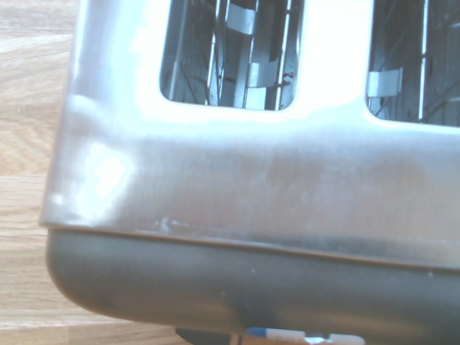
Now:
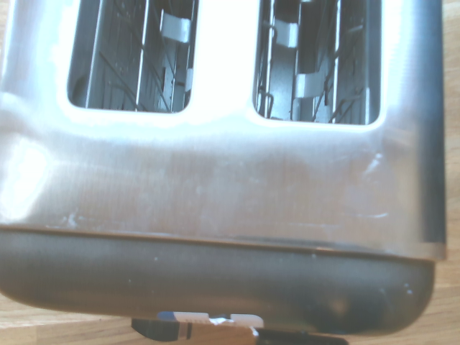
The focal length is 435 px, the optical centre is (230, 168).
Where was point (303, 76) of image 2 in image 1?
[376, 74]
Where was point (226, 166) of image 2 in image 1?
[335, 171]
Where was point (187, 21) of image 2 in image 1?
[252, 12]
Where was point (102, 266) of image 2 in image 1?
[194, 276]
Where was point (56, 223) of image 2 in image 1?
[147, 228]
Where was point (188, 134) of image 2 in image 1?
[292, 135]
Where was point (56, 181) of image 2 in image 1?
[147, 181]
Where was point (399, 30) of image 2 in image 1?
out of view
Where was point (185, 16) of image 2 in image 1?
[250, 7]
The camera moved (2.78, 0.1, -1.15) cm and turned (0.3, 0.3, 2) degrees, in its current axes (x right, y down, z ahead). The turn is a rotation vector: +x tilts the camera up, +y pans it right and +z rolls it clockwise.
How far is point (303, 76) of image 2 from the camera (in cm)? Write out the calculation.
Match in image 1: (376, 74)
Lens distortion: small
With the camera's turn undone = (376, 74) rotated by (-0.3, -0.3, -2) degrees = (370, 72)
Disparity in x = 370 - 303 = 67 px
Pixels from centre = 370 - 230 = 140 px
Depth = (focal length * move right - pixels from centre * move ahead) / disparity = (435 * 2.78 - 140 * (-1.15)) / 67 = (1209.3 - (-161)) / 67 = 1370.3 / 67 = 20.5 cm
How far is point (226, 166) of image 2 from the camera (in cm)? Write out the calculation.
Match in image 1: (335, 171)
Lens distortion: small
With the camera's turn undone = (335, 171) rotated by (-0.3, -0.3, -2) degrees = (333, 170)
Disparity in x = 333 - 226 = 107 px
Pixels from centre = 333 - 230 = 103 px
Depth = (focal length * move right - pixels from centre * move ahead) / disparity = (435 * 2.78 - 103 * (-1.15)) / 107 = (1209.3 - (-118.45)) / 107 = 1327.75 / 107 = 12.4 cm
